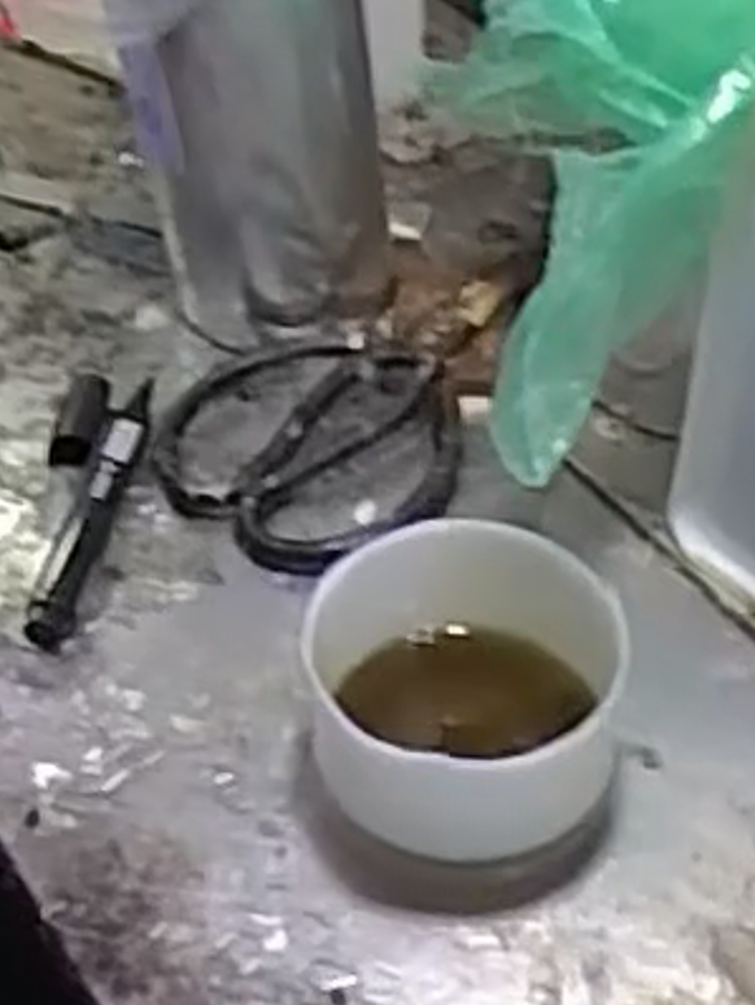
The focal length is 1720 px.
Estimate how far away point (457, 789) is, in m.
0.47
